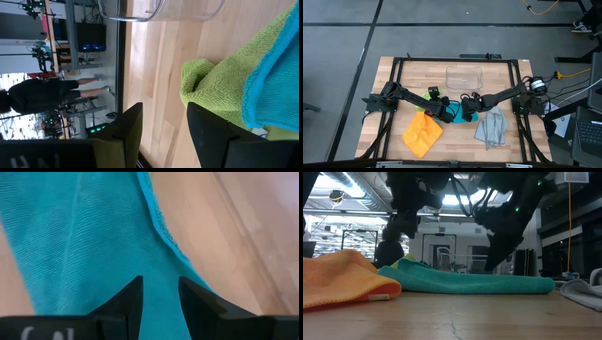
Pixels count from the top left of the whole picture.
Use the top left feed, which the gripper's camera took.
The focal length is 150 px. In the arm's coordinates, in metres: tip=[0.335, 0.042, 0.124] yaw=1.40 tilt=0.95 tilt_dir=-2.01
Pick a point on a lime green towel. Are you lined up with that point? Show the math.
Lime green towel: pixel (219, 84)
Going straight down, the gripper lands at: (213, 100)
Error right in the picture ≈ -0.001 m
Error up in the picture ≈ 0.015 m
Picture right, in the arm's axes = (cos(yaw), sin(yaw)) = (cos(1.40), sin(1.40)) = (0.170, 0.985)
Picture up, in the arm's axes = (-sin(yaw), cos(yaw)) = (-0.985, 0.170)
Move = error right * picture right + error up * picture up = -0.001 * (0.170, 0.985) + 0.015 * (-0.985, 0.170) = (-0.015, 0.002) m
Goal = tip + move = (0.335, 0.042) + (-0.015, 0.002) = (0.320, 0.044) m
Distance to move = sqrt((-0.015)^2 + 0.002^2) = 0.015 m
Lined up (within 0.02 m)? 0.015 < 0.02, so yes
